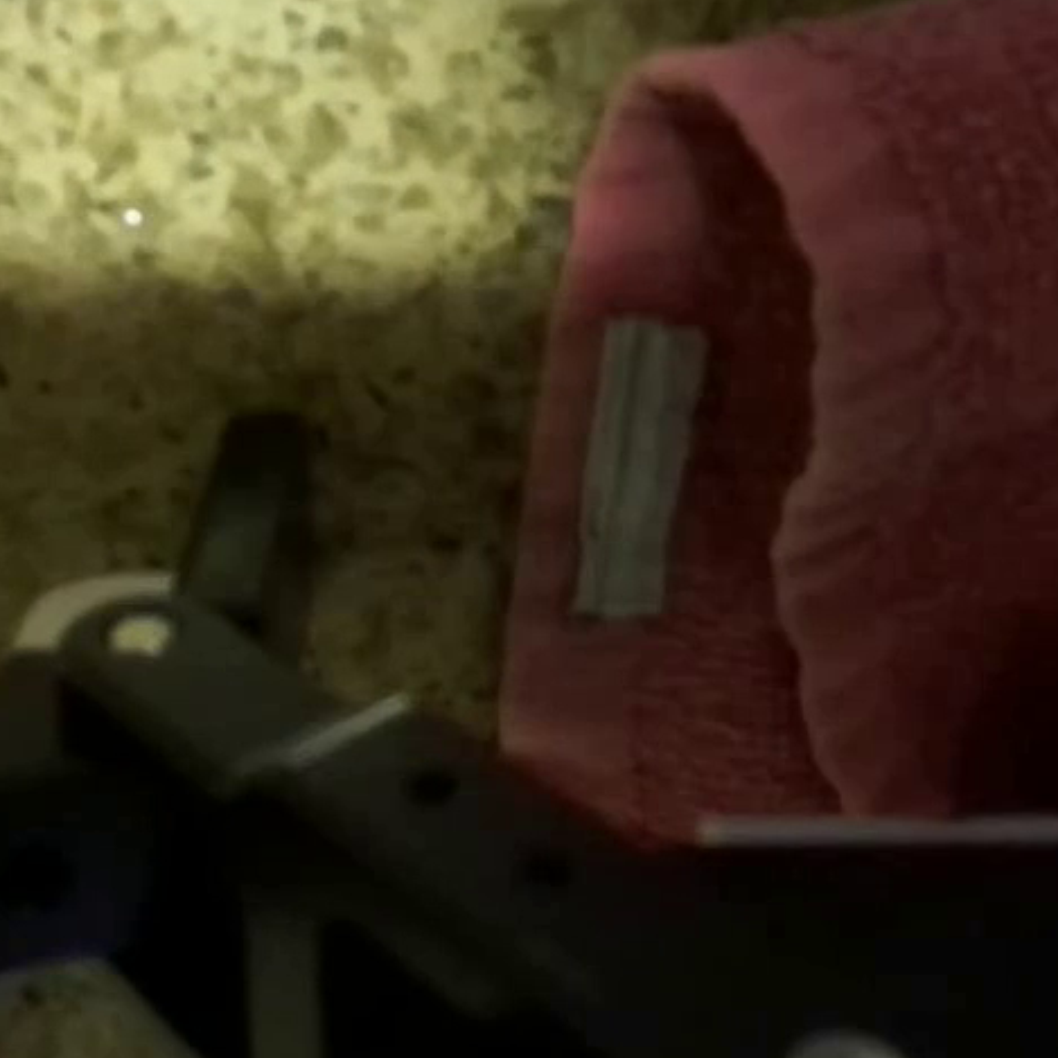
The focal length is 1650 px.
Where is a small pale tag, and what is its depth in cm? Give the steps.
Position in the image: (639, 465)
Opposite edges: (611, 619), (658, 320)
Apparent span = √((658 - 611)² + (619 - 320)²) = 303 px
Real span ≈ 2.9 cm
Depth = focal length · real span / apparent span = 1650 · 2.9 / 303 = 15.8 cm
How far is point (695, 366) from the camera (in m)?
0.151
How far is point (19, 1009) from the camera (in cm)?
16.2
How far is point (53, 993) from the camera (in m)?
0.162
